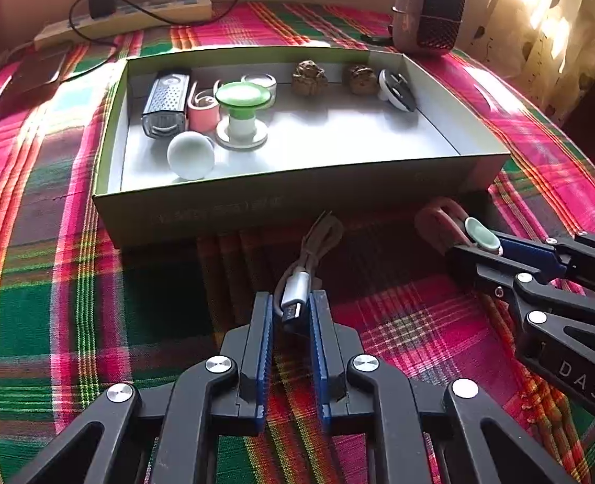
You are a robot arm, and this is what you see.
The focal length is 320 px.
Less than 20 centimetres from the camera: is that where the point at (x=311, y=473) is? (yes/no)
yes
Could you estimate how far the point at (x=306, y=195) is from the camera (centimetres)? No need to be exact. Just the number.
14
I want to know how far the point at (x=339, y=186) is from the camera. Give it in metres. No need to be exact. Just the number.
0.15
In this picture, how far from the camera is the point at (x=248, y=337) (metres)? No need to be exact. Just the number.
0.09
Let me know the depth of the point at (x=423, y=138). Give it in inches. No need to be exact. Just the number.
9
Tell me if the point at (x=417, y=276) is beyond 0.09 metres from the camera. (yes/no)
yes
